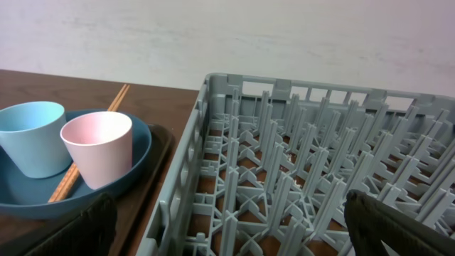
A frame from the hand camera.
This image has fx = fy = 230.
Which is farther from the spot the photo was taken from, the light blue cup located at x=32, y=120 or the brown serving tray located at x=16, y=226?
the light blue cup
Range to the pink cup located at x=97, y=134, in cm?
30.4cm
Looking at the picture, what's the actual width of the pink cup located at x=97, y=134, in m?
0.072m
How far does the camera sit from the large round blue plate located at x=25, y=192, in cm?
28.6cm
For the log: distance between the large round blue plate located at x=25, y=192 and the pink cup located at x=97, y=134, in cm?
10.9cm
